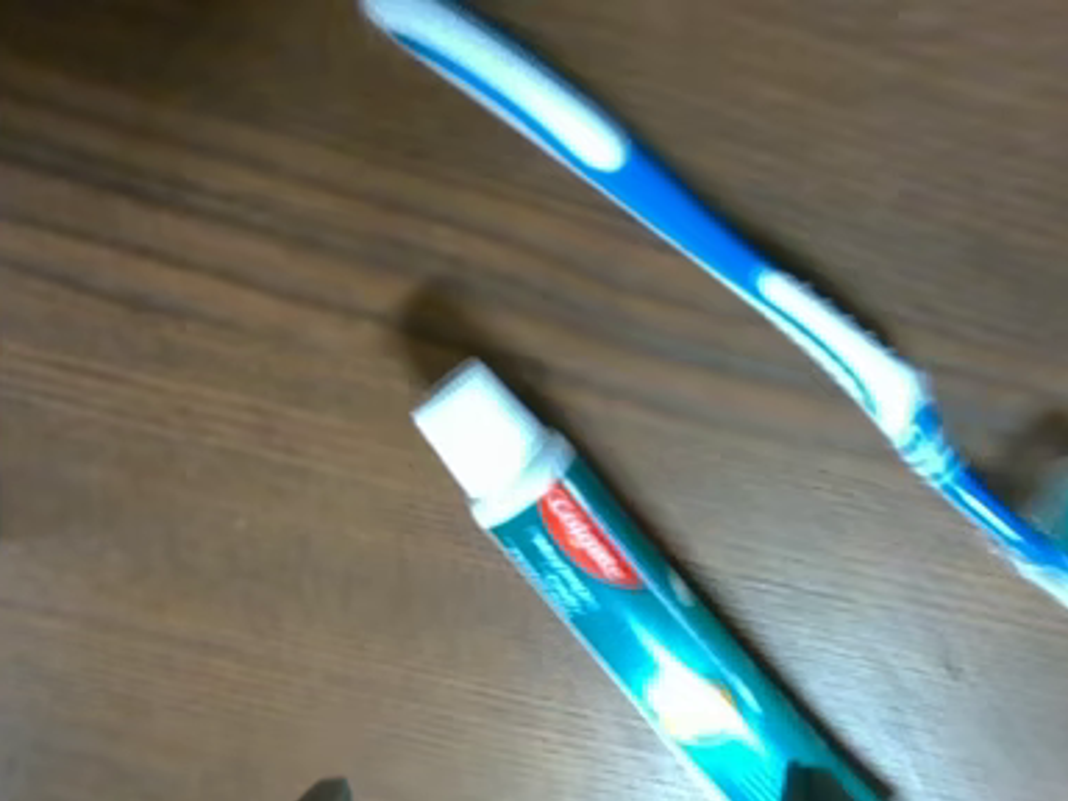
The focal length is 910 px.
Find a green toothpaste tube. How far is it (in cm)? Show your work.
Location: (724, 718)
Edges: (617, 683), (704, 605)
Size in the image = √((704 − 617)² + (683 − 605)²) = 117 px
Physical size ≈ 2.2 cm
Depth = focal length × physical size / size in the image = 910 × 2.2 / 117 = 17.1 cm
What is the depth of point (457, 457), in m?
0.159
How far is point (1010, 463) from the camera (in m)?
0.177
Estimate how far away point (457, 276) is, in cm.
16.7
